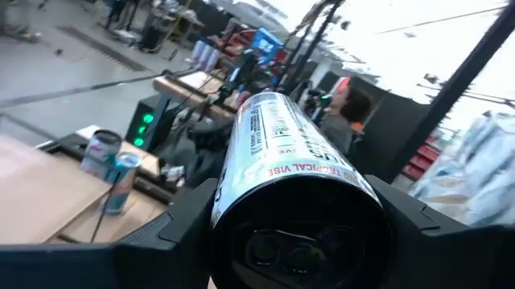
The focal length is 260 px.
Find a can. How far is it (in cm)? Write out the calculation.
Pixel: (299, 220)
Edge pixels: (216, 189), (372, 189)
Apparent span = 372 - 216 = 156 px
Physical span: about 4.8 cm
Depth = focal length * physical span / apparent span = 260 * 4.8 / 156 = 8.0 cm
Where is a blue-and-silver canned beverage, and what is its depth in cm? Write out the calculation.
Pixel: (129, 160)
Edge pixels: (108, 213), (130, 152)
Apparent span = sqrt((130 - 108)^2 + (213 - 152)^2) = 65 px
Physical span: about 14.4 cm
Depth = focal length * physical span / apparent span = 260 * 14.4 / 65 = 57.6 cm
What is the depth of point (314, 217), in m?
0.077
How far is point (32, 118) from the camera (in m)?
2.016
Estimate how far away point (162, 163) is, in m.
0.524
